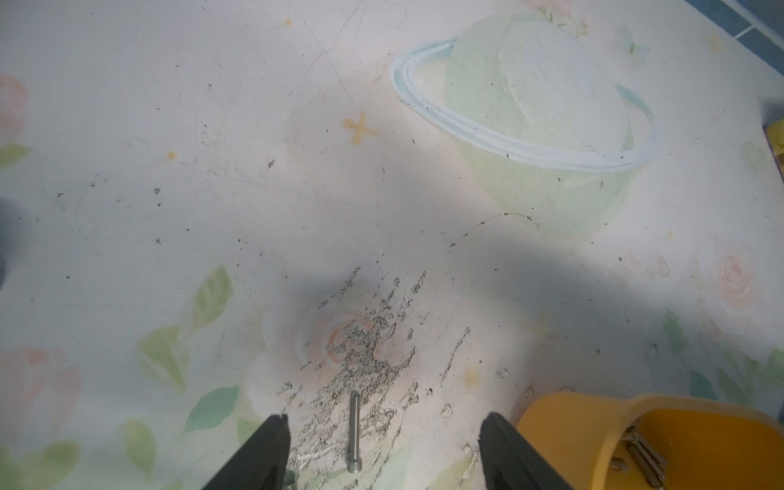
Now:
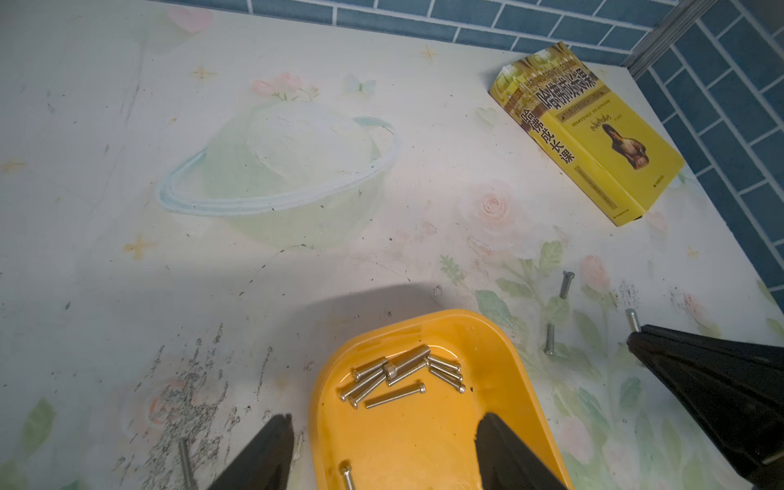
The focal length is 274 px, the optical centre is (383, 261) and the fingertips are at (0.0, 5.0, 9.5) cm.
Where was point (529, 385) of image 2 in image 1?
out of view
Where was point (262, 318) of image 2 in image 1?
[467, 287]
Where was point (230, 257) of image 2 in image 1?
[451, 193]
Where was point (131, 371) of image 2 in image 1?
[319, 281]
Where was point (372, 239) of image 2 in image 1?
[601, 249]
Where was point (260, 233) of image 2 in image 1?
[488, 179]
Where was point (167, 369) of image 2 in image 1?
[357, 299]
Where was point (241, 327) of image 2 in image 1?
[444, 287]
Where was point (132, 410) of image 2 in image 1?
[311, 331]
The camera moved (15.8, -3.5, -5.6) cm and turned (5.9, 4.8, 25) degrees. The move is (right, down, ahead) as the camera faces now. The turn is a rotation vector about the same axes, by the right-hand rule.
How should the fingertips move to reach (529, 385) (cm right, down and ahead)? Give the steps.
Match in image 1: out of view, so can't triangulate
Depth by eye ~ 21.1 cm
Right of the camera ~ 11.3 cm
Down from the camera ~ 8.9 cm
From the fingertips = (right, down, depth) - fingertips = (11.3, 8.9, 21.1) - (0.0, 5.0, 9.5) = (11.3, 3.9, 11.6) cm
Is that point where the fingertips would close? no
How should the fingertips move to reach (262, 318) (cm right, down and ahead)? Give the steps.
Match in image 1: (467, 287)
Lens distortion: small
Corrected for the turn = (467, 287) rotated by (-5.9, -4.8, -25) degrees = (453, 281)
Shift in x = 453 - 262 = 191 px
Pixels from centre = 453 - 383 = 70 px
Depth = (focal length * move right - pixels from centre * move ahead) / shift = (274 * 15.8 - 70 * (-5.6)) / 191 = (4329.2 - (-392)) / 191 = 4721.2 / 191 = 24.7 cm
Right of the camera ~ -10.8 cm
Down from the camera ~ 4.8 cm
From the fingertips = (right, down, depth) - fingertips = (-10.8, 4.8, 24.7) - (0.0, 5.0, 9.5) = (-10.8, -0.2, 15.2) cm
Is that point where the fingertips would close? no
